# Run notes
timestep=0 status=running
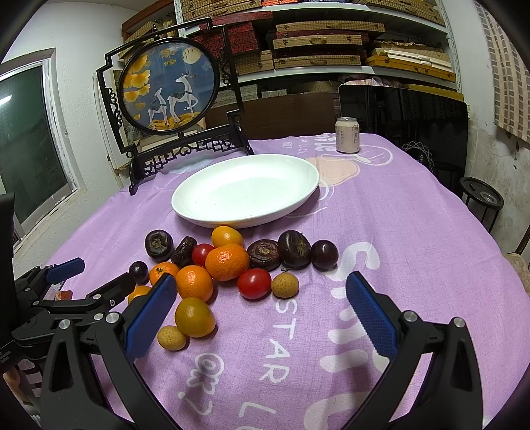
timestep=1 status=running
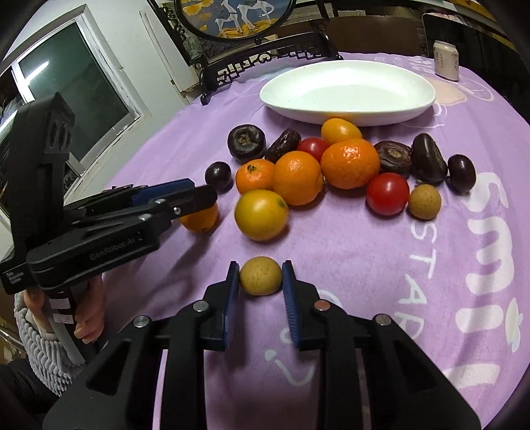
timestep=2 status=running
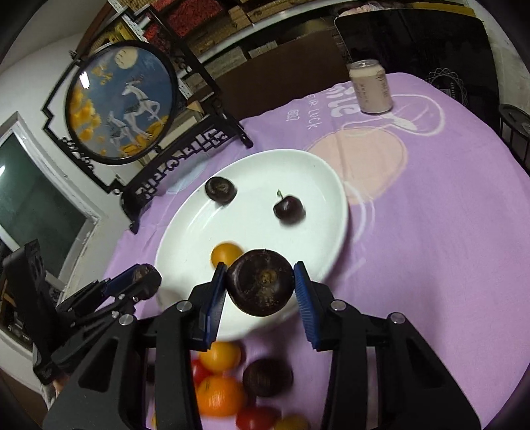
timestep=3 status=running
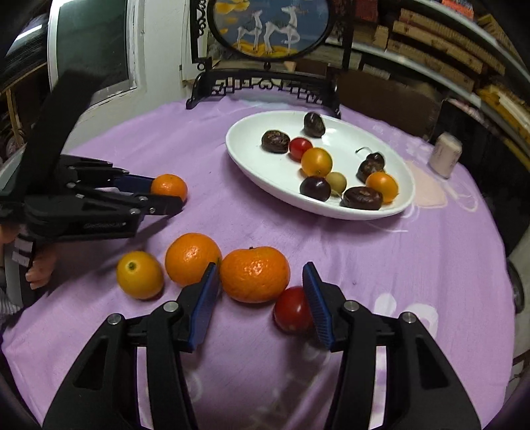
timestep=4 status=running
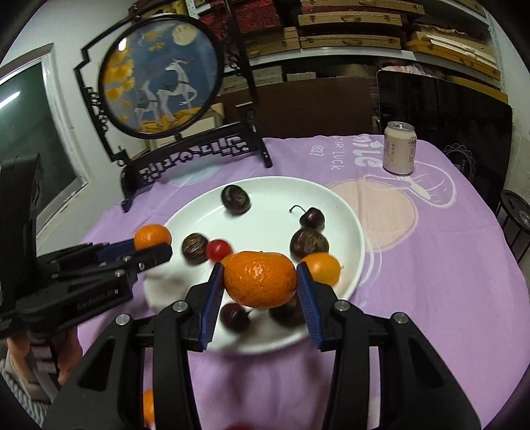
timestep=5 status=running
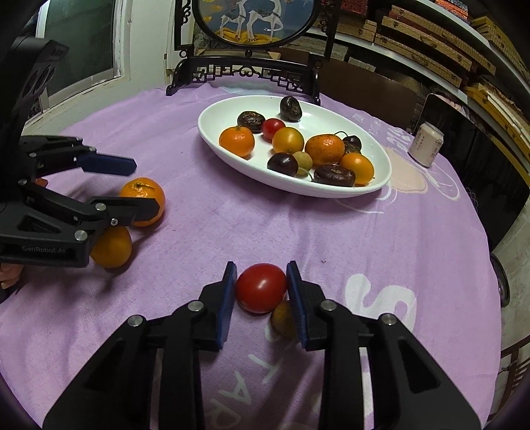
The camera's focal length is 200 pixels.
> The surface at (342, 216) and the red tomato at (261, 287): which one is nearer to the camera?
The red tomato at (261, 287)
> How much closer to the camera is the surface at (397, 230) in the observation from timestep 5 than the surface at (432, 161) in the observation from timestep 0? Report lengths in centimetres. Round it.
74cm
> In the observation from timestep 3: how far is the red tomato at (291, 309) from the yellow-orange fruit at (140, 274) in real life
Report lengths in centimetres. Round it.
10cm
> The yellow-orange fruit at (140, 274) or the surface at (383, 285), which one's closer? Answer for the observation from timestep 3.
The yellow-orange fruit at (140, 274)
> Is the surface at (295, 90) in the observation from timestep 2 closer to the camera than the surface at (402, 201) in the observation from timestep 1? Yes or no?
No
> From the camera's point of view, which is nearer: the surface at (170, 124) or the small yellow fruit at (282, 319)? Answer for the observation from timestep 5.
The small yellow fruit at (282, 319)
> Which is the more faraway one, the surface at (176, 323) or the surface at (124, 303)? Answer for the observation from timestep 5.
The surface at (124, 303)
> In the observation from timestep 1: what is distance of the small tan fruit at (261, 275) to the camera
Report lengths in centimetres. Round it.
11cm
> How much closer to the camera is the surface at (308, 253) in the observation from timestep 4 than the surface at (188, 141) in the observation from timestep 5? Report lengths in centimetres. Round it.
5cm
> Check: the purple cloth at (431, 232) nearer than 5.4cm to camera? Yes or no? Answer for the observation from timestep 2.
No
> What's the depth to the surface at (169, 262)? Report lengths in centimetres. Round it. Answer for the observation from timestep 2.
26cm
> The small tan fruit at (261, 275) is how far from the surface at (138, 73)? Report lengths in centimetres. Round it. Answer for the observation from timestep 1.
150cm
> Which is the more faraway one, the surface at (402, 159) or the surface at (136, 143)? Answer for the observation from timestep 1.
The surface at (136, 143)
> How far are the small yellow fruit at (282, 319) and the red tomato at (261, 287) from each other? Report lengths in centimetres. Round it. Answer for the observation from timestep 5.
2cm
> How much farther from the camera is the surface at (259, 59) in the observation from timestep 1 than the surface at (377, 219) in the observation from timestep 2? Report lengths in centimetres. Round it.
26cm
